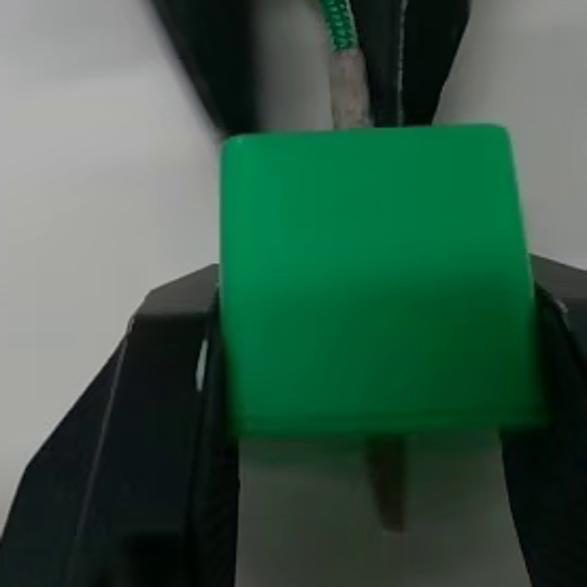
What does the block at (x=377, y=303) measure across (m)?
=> 0.028 meters
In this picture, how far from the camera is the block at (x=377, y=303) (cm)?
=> 7.5 centimeters
